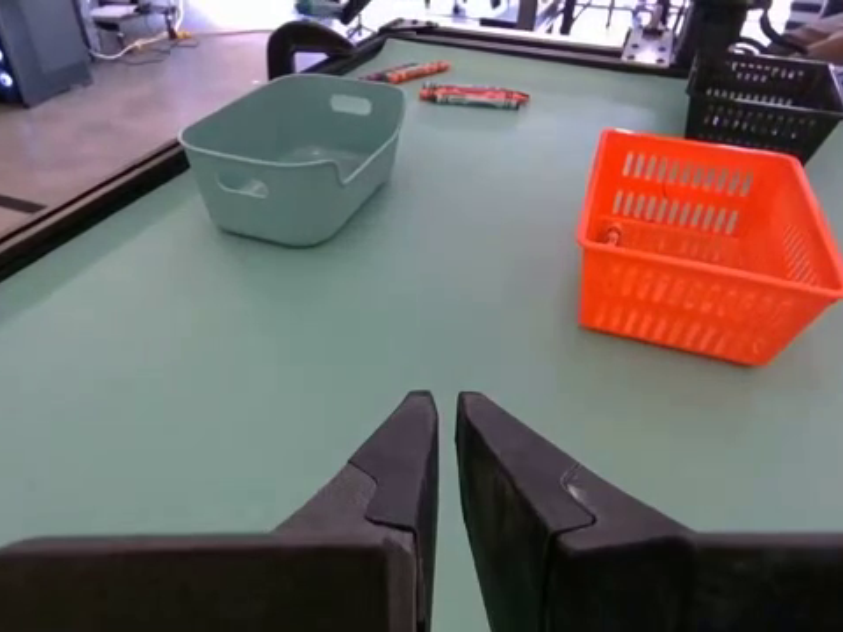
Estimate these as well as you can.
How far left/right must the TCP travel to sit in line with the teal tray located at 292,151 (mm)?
Best guess: 93 millimetres left.
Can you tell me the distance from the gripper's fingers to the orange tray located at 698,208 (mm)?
My estimate: 339 millimetres.
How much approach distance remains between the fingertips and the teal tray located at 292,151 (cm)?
Estimated 37.9 centimetres.
